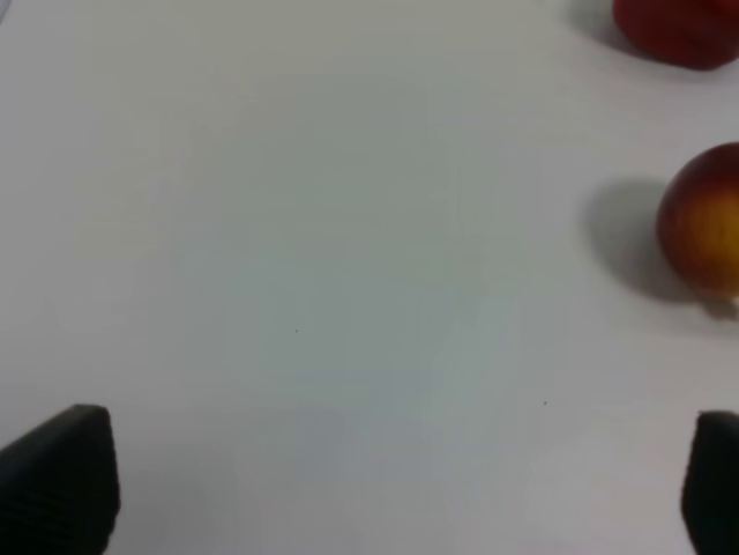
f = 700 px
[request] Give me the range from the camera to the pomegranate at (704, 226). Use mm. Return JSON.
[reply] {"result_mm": 354}
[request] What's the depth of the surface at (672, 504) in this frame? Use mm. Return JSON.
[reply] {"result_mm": 331}
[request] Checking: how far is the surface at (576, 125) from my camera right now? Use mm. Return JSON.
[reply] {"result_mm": 459}
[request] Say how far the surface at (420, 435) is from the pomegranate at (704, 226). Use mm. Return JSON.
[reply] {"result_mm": 177}
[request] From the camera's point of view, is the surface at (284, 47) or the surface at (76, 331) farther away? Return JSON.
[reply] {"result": "surface at (284, 47)"}
